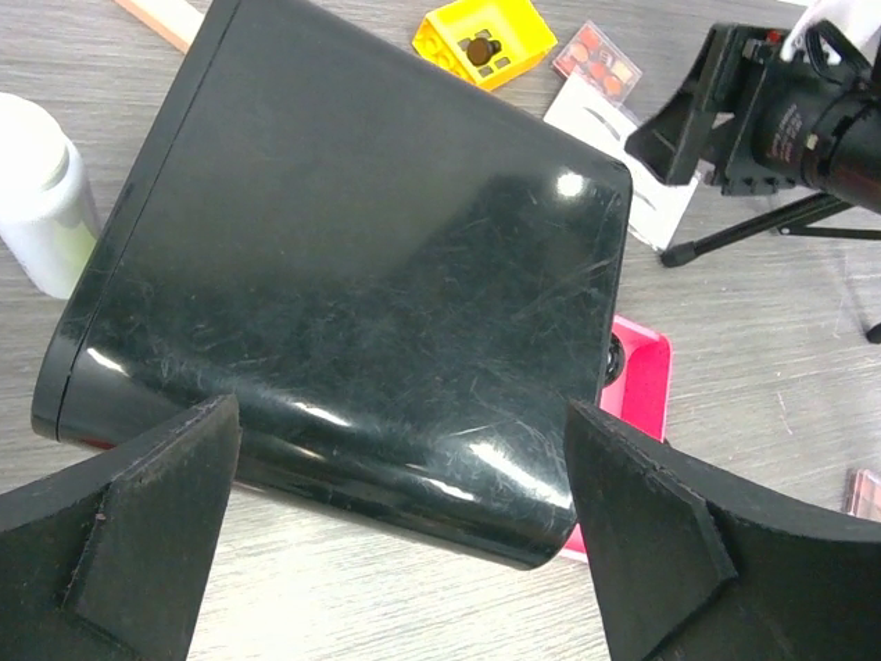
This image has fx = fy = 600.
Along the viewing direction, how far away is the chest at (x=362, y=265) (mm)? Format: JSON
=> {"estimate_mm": 211}
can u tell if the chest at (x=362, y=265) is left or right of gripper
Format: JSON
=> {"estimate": "left"}
